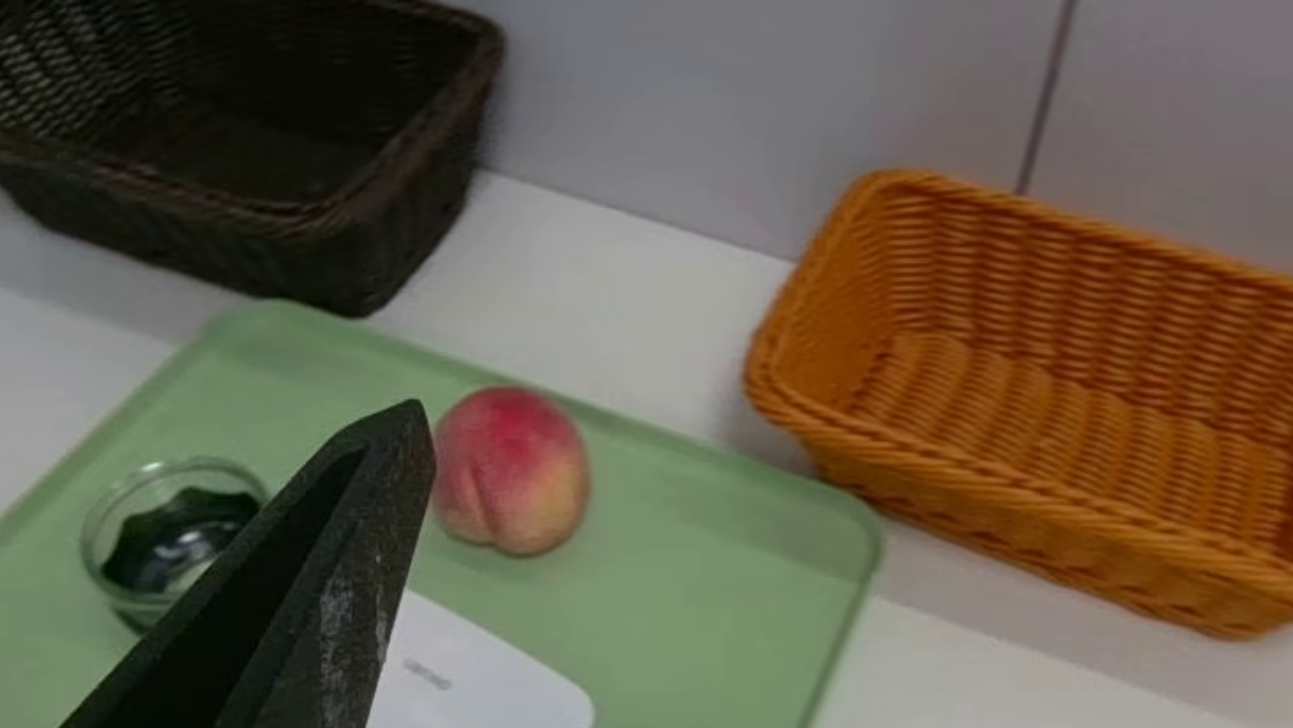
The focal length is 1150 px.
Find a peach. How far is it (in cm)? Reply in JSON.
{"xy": [511, 449], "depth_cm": 48.7}
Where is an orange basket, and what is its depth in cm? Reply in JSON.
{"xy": [1051, 379], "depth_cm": 62.3}
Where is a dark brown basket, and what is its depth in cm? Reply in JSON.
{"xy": [212, 101], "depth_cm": 72.9}
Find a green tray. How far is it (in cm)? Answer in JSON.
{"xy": [691, 605], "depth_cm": 51.8}
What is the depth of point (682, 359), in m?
0.62
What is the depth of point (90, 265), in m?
0.65
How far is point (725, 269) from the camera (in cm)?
67.1
